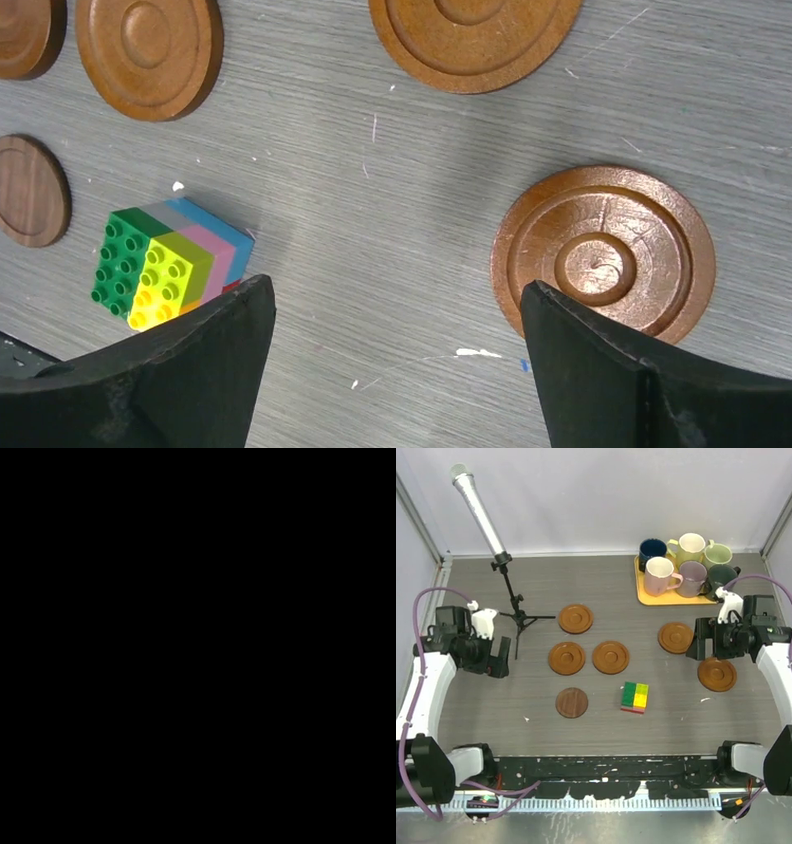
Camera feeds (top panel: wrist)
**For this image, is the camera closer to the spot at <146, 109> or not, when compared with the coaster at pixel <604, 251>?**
no

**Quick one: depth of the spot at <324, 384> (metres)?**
0.319 metres

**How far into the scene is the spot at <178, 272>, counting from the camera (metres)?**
0.259 metres

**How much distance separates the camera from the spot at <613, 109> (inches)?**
9.0 inches

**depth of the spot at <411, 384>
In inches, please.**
11.7 inches

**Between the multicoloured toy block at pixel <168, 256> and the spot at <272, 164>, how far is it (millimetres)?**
84 millimetres

